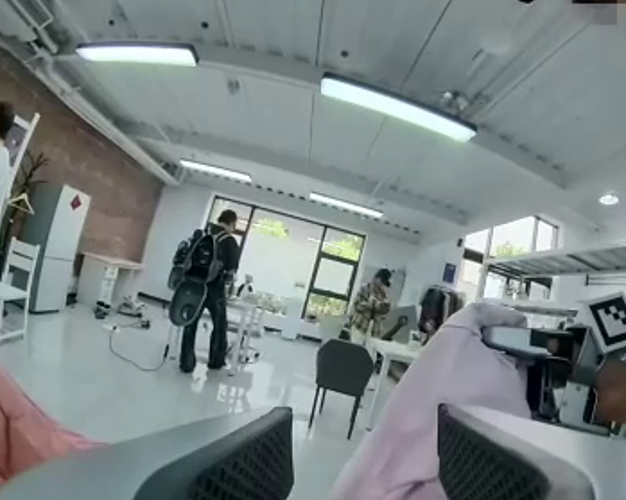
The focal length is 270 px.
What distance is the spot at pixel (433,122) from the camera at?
192.6 cm
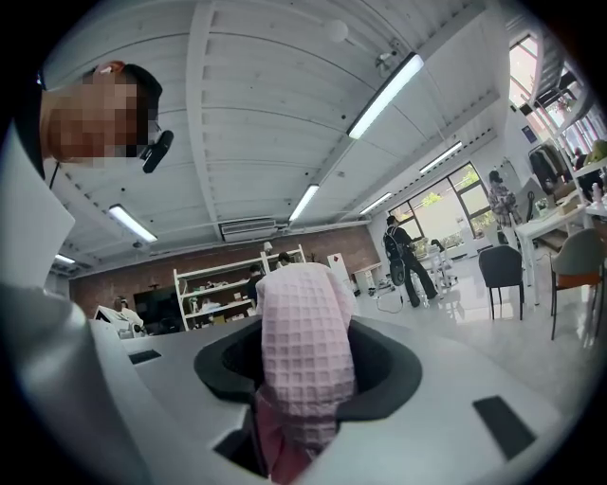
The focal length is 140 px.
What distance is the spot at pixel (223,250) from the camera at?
374.9 cm
